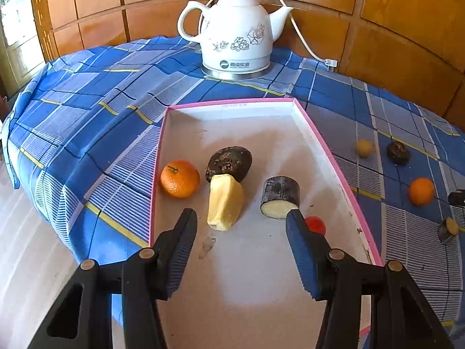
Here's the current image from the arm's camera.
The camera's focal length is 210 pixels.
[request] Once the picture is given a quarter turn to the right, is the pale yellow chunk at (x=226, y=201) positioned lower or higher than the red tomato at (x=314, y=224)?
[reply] higher
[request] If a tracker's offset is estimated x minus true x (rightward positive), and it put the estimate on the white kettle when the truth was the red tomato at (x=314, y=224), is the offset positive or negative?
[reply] negative
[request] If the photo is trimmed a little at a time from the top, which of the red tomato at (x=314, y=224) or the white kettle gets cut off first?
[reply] the white kettle
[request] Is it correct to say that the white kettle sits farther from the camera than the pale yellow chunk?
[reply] yes
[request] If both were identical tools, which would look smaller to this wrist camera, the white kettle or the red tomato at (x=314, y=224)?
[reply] the white kettle
